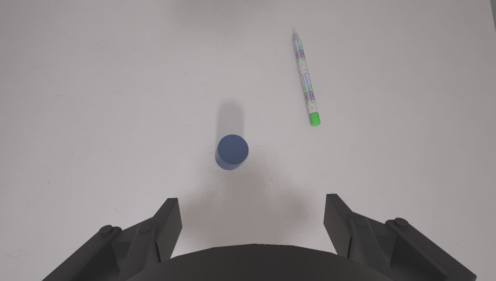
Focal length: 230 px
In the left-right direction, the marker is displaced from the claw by 7.4 centimeters right.
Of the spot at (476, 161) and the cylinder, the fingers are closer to the cylinder.
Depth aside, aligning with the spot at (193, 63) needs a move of 6.9 centimeters left and 6.2 centimeters up.
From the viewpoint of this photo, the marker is 29.8 centimeters away.
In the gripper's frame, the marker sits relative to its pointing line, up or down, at 3.9 centimeters up.
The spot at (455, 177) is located 35.4 centimeters from the end effector's fingertips.
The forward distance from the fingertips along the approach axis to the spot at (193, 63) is 20.0 centimeters.
